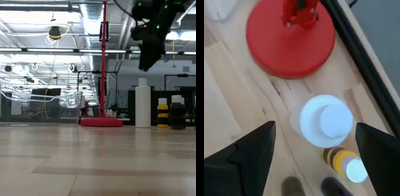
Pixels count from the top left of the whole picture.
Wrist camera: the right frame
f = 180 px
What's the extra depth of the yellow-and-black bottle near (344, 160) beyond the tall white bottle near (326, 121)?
about 7 centimetres
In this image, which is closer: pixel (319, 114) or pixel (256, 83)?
pixel (319, 114)
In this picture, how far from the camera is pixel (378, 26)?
about 132 centimetres
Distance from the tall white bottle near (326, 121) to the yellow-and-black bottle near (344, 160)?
about 10 centimetres
